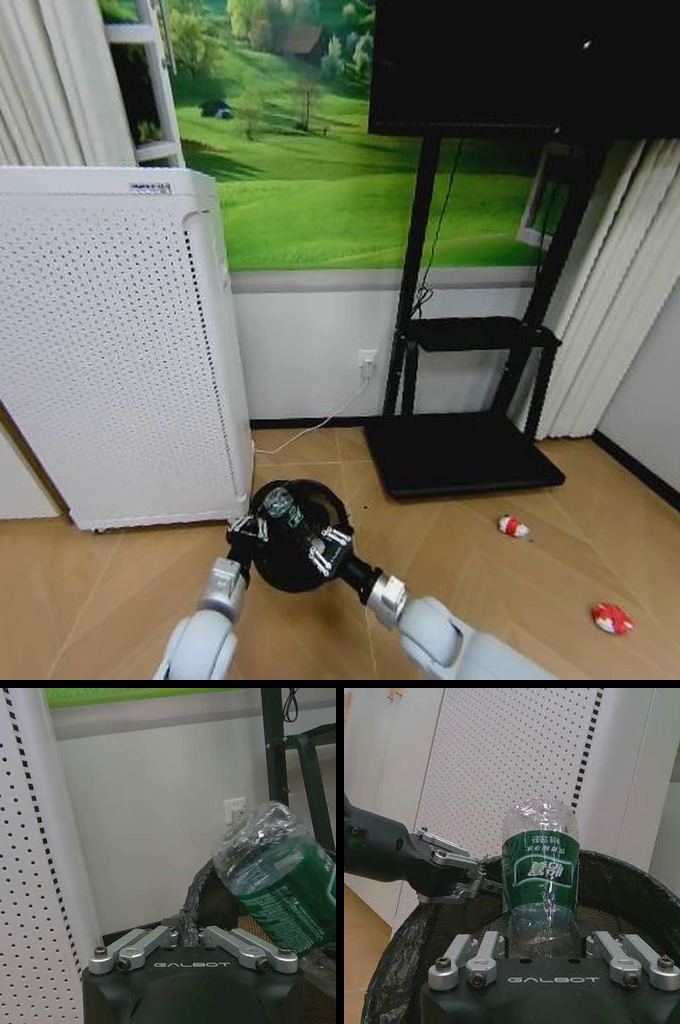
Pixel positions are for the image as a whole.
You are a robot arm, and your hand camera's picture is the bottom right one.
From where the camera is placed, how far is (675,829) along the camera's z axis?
901 millimetres

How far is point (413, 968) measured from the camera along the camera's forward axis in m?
0.260

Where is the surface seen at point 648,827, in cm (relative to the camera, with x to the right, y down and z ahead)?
(27.7, -5.8, 66.3)

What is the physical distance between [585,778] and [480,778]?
0.270 metres

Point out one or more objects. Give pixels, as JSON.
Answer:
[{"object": "bottle", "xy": [541, 870]}]

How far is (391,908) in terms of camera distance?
1038 mm

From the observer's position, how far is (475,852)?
0.700 m

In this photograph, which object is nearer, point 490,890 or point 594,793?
point 490,890

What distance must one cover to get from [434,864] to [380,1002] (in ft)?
0.336

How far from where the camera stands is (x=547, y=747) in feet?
1.914

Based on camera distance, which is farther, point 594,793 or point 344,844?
point 594,793

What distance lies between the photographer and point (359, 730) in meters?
1.546

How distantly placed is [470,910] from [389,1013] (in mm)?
107

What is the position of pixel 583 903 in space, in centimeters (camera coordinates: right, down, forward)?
(6.8, 4.5, 31.3)

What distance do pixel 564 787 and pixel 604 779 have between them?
0.214 ft

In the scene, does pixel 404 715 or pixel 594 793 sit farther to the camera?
pixel 404 715

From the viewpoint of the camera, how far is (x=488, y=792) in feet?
2.275

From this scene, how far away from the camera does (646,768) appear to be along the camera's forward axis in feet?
2.014
